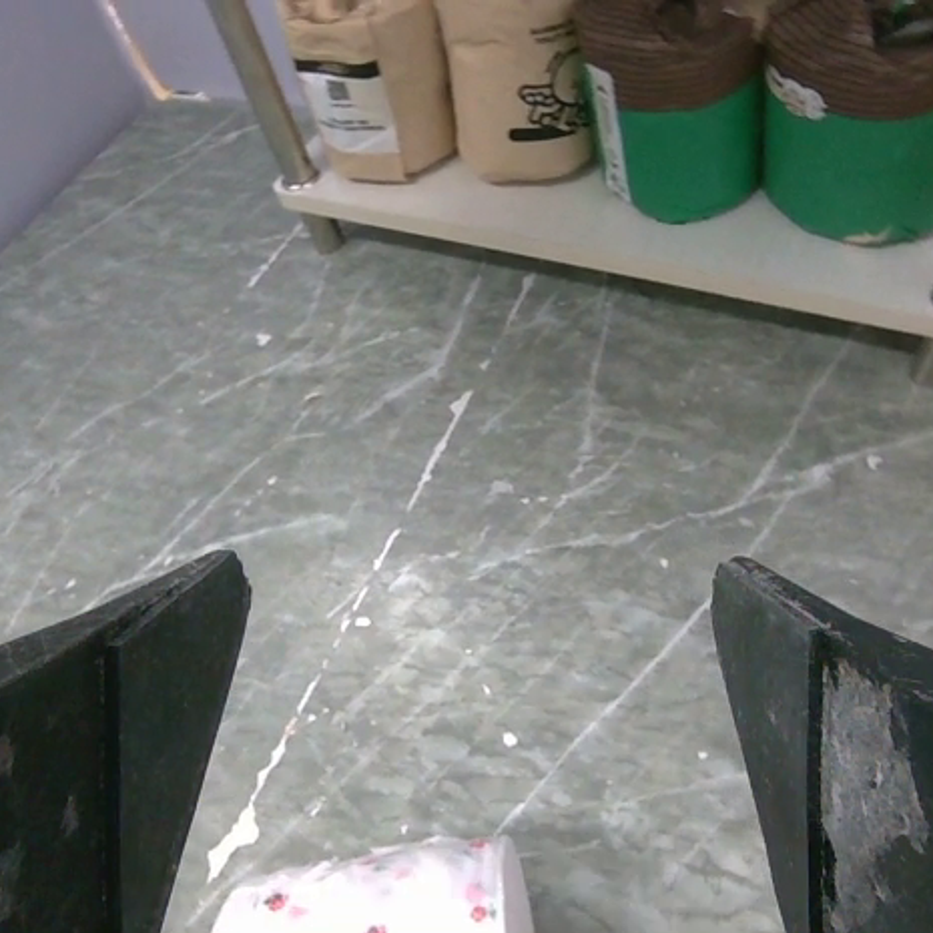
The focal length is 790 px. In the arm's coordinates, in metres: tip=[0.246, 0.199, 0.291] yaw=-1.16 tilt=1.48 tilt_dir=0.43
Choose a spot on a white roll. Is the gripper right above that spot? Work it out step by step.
White roll: at (438, 901)
Going straight down, the gripper lands at: (606, 832)
Offset right in the image ≈ -0.057 m
Offset up in the image ≈ -0.038 m
Image right, in the arm's axes = (cos(yaw), sin(yaw)) = (cos(-1.16), sin(-1.16)) = (0.399, -0.917)
Image up, in the arm's axes = (-sin(yaw), cos(yaw)) = (0.917, 0.399)
Move = offset right × image right + offset up × image up = -0.057 × (0.399, -0.917) + (-0.038) × (0.917, 0.399) = (-0.058, 0.037) m
New position = tip + move = (0.246, 0.199) + (-0.058, 0.037) = (0.188, 0.236) m
Length of the move = √((-0.058)² + 0.037²) = 0.069 m
Lined up (within 0.02 m)? 0.069 ≥ 0.02, so no
